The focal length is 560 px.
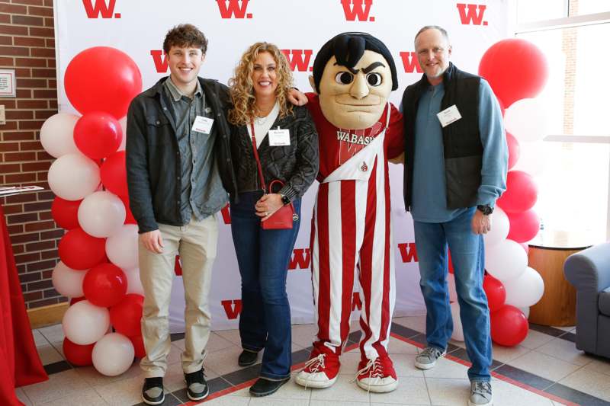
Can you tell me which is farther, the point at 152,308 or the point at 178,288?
the point at 178,288

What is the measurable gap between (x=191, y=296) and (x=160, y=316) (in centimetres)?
16

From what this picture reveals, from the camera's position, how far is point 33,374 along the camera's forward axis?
2764 millimetres

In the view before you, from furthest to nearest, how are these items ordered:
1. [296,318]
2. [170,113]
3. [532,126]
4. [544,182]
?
[544,182], [296,318], [532,126], [170,113]

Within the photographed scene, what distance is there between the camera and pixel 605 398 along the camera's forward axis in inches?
102

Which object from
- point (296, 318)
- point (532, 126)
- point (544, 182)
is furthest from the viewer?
point (544, 182)

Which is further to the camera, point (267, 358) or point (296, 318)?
point (296, 318)

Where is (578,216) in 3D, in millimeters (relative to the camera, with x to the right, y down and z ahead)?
(2563, 129, 5207)

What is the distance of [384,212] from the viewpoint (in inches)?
104

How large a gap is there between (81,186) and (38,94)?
1124 mm

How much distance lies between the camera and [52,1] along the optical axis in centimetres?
317

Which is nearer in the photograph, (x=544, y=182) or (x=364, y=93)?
(x=364, y=93)

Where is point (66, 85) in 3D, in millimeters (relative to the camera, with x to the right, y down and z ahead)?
(-1129, -556, 2631)

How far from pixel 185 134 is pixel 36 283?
6.18 ft

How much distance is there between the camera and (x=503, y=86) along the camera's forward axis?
2979 mm

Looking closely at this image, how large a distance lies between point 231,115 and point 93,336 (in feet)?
4.33

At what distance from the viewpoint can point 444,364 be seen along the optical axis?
2.93m

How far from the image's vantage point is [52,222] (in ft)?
11.8

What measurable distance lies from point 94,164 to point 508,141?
7.03ft

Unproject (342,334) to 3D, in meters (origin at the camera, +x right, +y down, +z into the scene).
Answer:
(0.19, 0.65, 2.73)

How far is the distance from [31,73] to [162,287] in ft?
5.98

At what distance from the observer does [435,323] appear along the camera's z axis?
296 cm

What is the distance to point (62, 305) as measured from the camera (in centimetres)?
365
